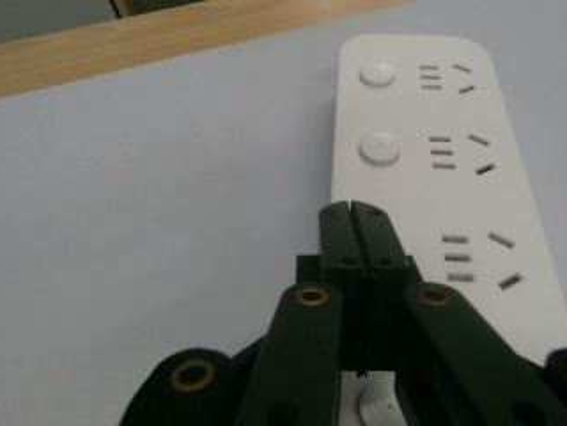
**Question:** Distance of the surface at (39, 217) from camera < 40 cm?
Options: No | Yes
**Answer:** Yes

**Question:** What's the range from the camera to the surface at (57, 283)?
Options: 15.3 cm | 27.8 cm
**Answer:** 15.3 cm

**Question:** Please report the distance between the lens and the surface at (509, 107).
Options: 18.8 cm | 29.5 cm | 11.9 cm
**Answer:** 18.8 cm

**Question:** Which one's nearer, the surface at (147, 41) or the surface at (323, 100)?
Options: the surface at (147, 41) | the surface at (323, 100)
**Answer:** the surface at (323, 100)

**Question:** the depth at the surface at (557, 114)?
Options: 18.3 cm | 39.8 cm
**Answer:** 18.3 cm

